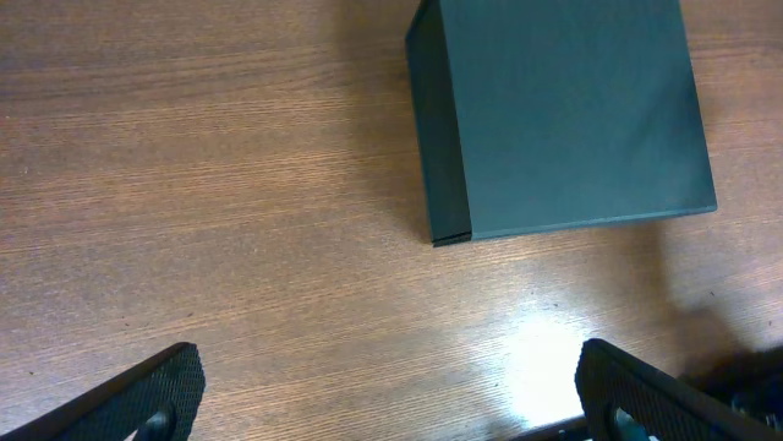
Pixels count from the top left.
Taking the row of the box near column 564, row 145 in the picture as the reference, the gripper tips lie below it.
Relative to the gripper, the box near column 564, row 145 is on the right.
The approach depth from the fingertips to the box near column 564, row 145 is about 19.7 cm.
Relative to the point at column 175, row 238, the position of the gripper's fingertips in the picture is lower.
